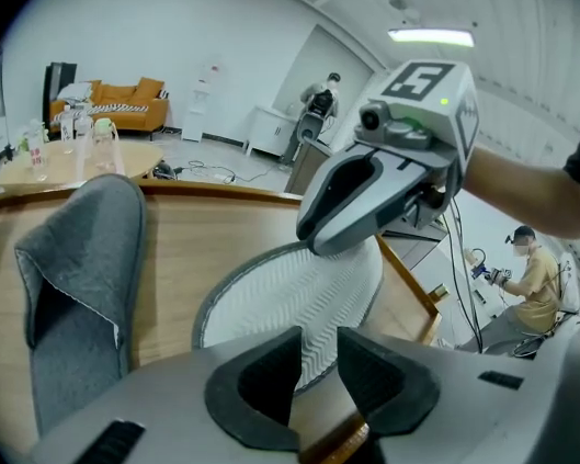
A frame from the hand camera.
The depth of point (339, 139) is 10.5 ft.
From where the picture was taken, point (209, 242) is about 0.5 ft away.
In this image, the depth of point (281, 101) is roughly 8.1 ft.
